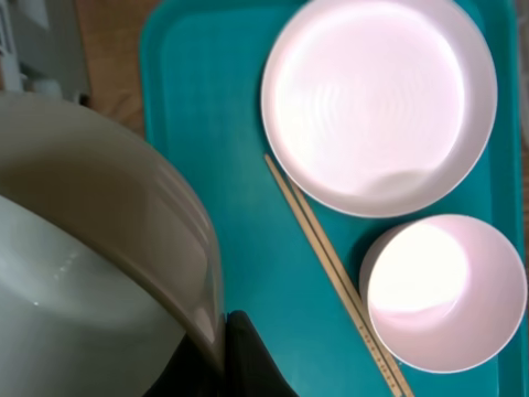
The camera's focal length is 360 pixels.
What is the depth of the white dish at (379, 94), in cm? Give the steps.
Actual span ~ 18.5 cm
Edges: (262, 108), (495, 108)
Apparent span = 495 - 262 = 233 px
Depth = focal length * actual span / apparent span = 360 * 18.5 / 233 = 28.6 cm
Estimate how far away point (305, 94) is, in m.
0.296
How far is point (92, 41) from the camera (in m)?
0.300
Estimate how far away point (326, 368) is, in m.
0.315
